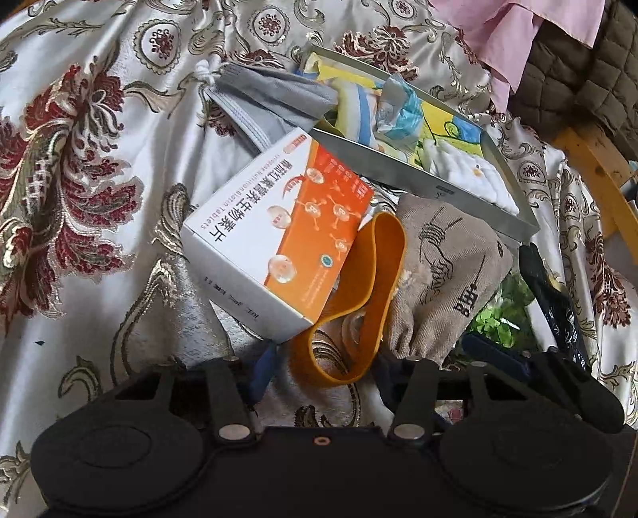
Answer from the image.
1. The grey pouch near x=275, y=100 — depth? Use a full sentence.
The range from the camera to the grey pouch near x=275, y=100 is 0.197 m.
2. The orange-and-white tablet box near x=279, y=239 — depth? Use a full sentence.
The range from the camera to the orange-and-white tablet box near x=279, y=239 is 0.145 m.
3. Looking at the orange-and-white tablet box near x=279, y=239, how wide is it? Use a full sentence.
The span of the orange-and-white tablet box near x=279, y=239 from edge to edge is 0.075 m.
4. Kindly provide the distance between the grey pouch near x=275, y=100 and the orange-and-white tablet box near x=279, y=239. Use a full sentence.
The distance of the grey pouch near x=275, y=100 from the orange-and-white tablet box near x=279, y=239 is about 0.128 m.
